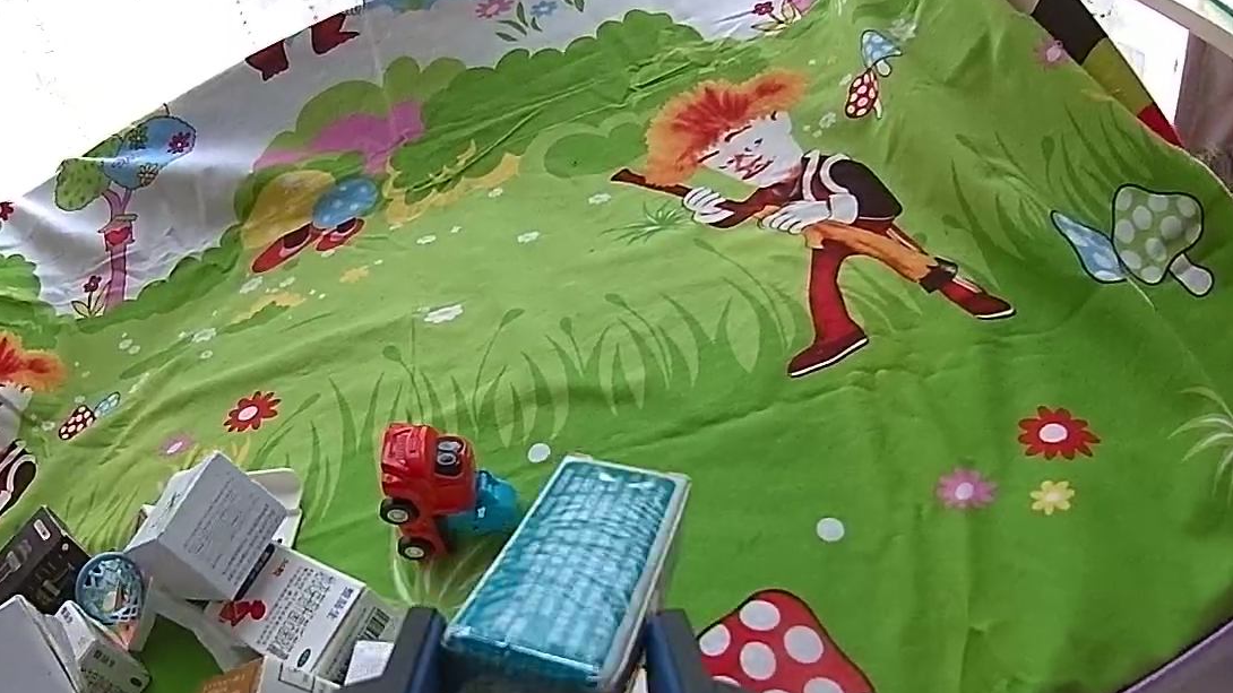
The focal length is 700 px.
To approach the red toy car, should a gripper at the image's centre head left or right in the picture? left
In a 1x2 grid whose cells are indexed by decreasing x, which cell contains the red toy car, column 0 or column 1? column 1
